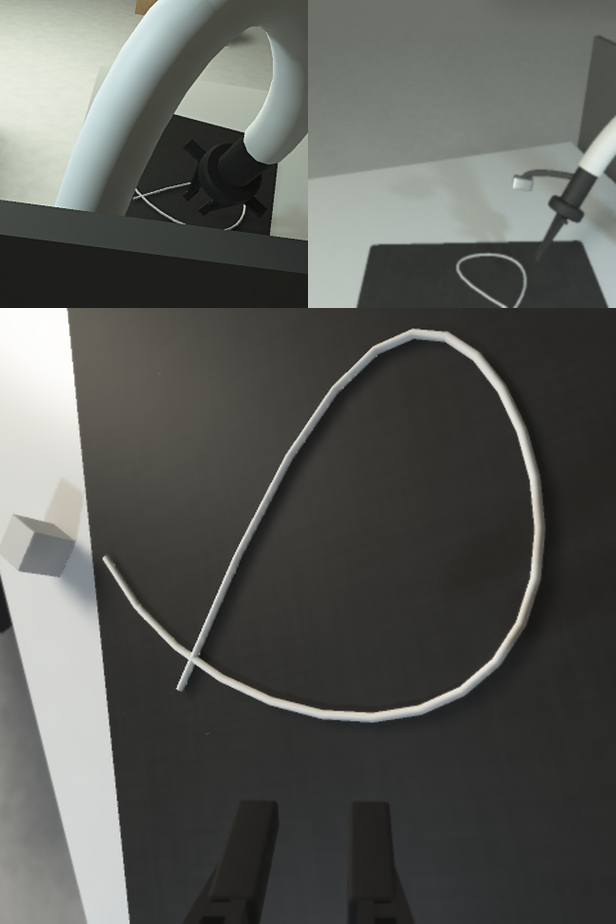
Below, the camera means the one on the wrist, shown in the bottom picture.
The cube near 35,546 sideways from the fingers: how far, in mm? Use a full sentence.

The horizontal offset in the image from the tool tip to the cube near 35,546 is 156 mm left.

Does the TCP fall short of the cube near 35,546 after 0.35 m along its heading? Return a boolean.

False

